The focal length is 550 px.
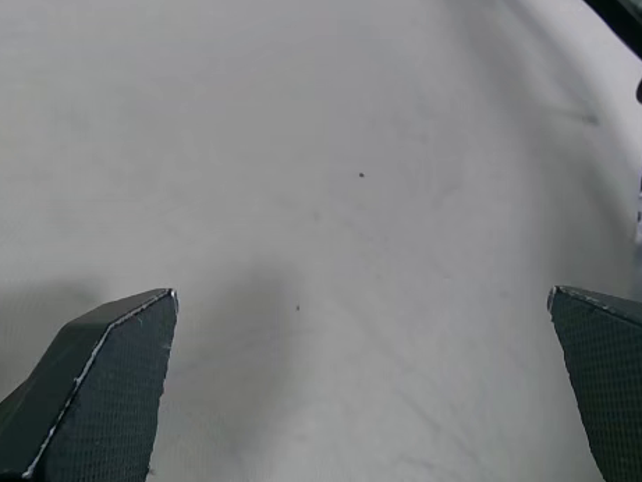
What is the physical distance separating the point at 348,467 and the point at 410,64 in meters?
0.21

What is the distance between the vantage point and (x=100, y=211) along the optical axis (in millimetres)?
128

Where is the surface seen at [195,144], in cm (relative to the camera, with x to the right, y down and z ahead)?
(-3.6, -2.8, 15.9)

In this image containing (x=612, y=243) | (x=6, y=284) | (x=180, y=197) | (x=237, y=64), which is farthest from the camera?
(x=612, y=243)

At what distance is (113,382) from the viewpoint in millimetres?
73

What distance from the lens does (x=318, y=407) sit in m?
0.13

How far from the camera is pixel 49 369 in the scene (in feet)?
0.22

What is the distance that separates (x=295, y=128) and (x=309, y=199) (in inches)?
1.25

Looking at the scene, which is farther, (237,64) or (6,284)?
(237,64)

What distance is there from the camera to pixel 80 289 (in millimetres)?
113

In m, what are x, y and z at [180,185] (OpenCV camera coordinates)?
(-0.037, -0.014, 0.145)

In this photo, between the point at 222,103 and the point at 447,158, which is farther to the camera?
the point at 447,158

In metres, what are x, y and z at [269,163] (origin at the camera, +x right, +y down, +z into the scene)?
(-0.015, -0.024, 0.170)

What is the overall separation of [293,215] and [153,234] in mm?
45

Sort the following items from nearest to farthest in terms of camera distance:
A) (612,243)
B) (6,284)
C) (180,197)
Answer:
1. (6,284)
2. (180,197)
3. (612,243)

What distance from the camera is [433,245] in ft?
0.65

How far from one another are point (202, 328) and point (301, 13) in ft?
0.57

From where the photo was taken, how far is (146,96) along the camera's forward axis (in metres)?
0.16

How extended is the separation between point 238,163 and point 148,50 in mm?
50

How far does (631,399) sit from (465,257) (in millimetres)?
131

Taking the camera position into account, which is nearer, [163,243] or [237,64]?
[163,243]

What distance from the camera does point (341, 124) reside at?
0.21 meters

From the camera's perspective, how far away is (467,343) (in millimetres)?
181
